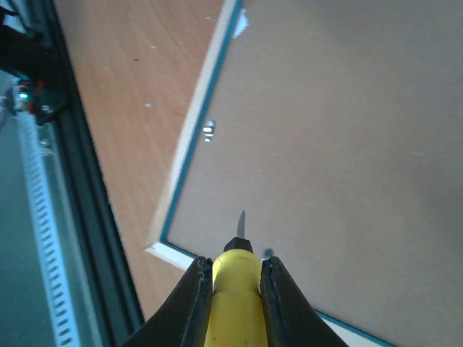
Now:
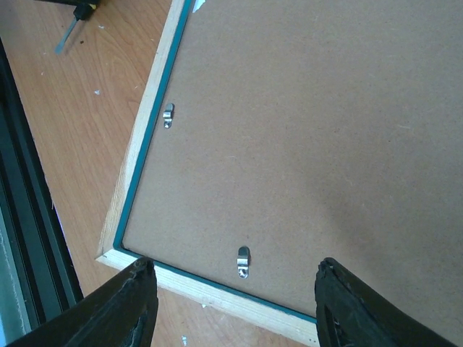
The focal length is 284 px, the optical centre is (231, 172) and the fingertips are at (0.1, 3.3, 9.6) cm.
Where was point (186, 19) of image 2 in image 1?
[227, 44]
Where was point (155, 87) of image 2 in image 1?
[199, 105]
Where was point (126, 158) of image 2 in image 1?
[172, 166]
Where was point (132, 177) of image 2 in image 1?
[177, 183]
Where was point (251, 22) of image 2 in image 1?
[284, 50]
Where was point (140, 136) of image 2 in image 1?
[184, 148]
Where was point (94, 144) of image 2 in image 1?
[144, 151]
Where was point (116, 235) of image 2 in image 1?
[162, 231]
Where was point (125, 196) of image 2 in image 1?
[171, 199]
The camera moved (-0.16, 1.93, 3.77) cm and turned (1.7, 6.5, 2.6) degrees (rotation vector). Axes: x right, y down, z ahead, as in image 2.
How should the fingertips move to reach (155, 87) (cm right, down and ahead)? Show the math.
In image 1: (199, 105)
Lens distortion: small
Corrected for the turn = (199, 105) rotated by (-1.7, -6.5, -2.6) degrees = (163, 115)
Shift in y = 115 - 87 = 28 px
Pixels from centre = 115 - 172 = -57 px
Depth = (focal length · move down - pixels from centre · move ahead) / shift = (284 · 1.93 - (-57) · 3.77) / 28 = (548.12 - (-214.89)) / 28 = 763.01 / 28 = 27.3 cm
Right of the camera = (x - centre x) · depth / focal length = (155 - 231) · 27.3 / 284 = -7.3 cm
Down from the camera = (y - centre y) · depth / focal length = (87 - 172) · 27.3 / 284 = -8.2 cm
From the fingertips = (right, down, depth) - fingertips = (-7.3, -8.2, 27.3) - (0.1, 3.3, 9.6) = (-7.4, -11.5, 17.7) cm
Between the fingers? no
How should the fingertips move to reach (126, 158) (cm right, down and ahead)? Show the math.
In image 1: (172, 166)
Lens distortion: small
Corrected for the turn = (172, 166) rotated by (-1.7, -6.5, -2.6) degrees = (137, 178)
Shift in y = 178 - 158 = 20 px
Pixels from centre = 178 - 172 = 6 px
Depth = (focal length · move down - pixels from centre · move ahead) / shift = (284 · 1.93 - 6 · 3.77) / 20 = (548.12 - 22.62) / 20 = 525.5 / 20 = 26.3 cm
Right of the camera = (x - centre x) · depth / focal length = (126 - 231) · 26.3 / 284 = -9.7 cm
Down from the camera = (y - centre y) · depth / focal length = (158 - 172) · 26.3 / 284 = -1.3 cm
From the fingertips = (right, down, depth) - fingertips = (-9.7, -1.3, 26.3) - (0.1, 3.3, 9.6) = (-9.8, -4.6, 16.7) cm
Between the fingers? no
